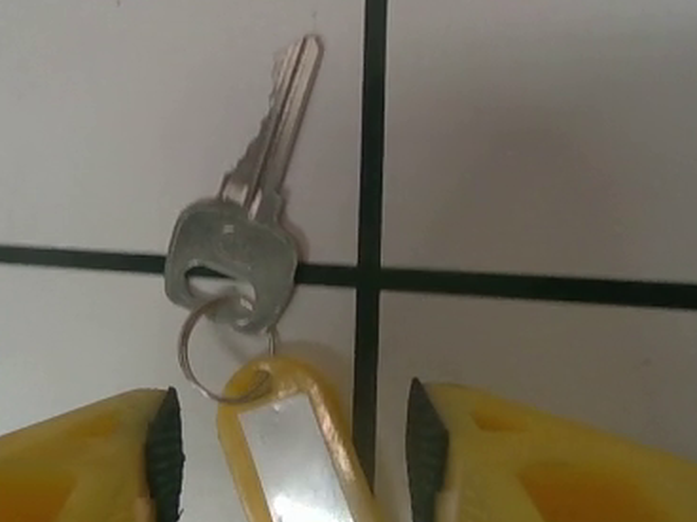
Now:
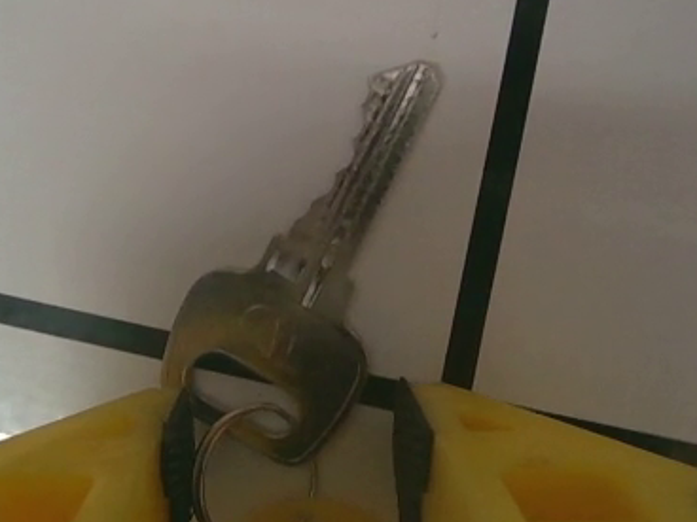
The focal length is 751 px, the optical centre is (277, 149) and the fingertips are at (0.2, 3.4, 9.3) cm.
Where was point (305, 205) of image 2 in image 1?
[244, 147]
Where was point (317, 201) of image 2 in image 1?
[251, 143]
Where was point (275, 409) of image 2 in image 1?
[240, 297]
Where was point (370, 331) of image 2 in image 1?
[301, 227]
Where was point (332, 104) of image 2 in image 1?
[253, 76]
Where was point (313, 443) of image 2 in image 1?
[270, 320]
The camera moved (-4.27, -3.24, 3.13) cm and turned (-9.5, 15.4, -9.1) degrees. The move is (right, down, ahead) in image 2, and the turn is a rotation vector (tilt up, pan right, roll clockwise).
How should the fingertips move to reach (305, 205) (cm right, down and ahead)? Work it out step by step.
Match in image 1: (244, 147)
Lens distortion: small
Corrected for the turn = (244, 147) rotated by (9.5, -15.4, 9.1) degrees = (44, -5)
Disparity in x = 44 - 305 = -261 px
Pixels from centre = 44 - 277 = -233 px
Depth = (focal length · move right - pixels from centre · move ahead) / disparity = (751 · (-4.27) - (-233) · 3.13) / (-261) = (-3206.77 - (-729.29)) / (-261) = -2477.48 / (-261) = 9.5 cm
Right of the camera = (x - centre x) · depth / focal length = (305 - 277) · 9.5 / 751 = 0.4 cm
Down from the camera = (y - centre y) · depth / focal length = (205 - 149) · 9.5 / 751 = 0.7 cm
From the fingertips = (right, down, depth) - fingertips = (0.4, 0.7, 9.5) - (0.2, 3.4, 9.3) = (0.2, -2.7, 0.2) cm
Between the fingers? no
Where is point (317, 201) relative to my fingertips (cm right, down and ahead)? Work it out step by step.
Match in image 1: (251, 143)
Lens distortion: small
Corrected for the turn = (251, 143) rotated by (9.5, -15.4, 9.1) degrees = (52, -8)
Disparity in x = 52 - 317 = -265 px
Pixels from centre = 52 - 277 = -225 px
Depth = (focal length · move right - pixels from centre · move ahead) / disparity = (751 · (-4.27) - (-225) · 3.13) / (-265) = (-3206.77 - (-704.25)) / (-265) = -2502.52 / (-265) = 9.4 cm
Right of the camera = (x - centre x) · depth / focal length = (317 - 277) · 9.4 / 751 = 0.5 cm
Down from the camera = (y - centre y) · depth / focal length = (201 - 149) · 9.4 / 751 = 0.7 cm
From the fingertips = (right, down, depth) - fingertips = (0.5, 0.7, 9.4) - (0.2, 3.4, 9.3) = (0.3, -2.7, 0.1) cm
Between the fingers? no
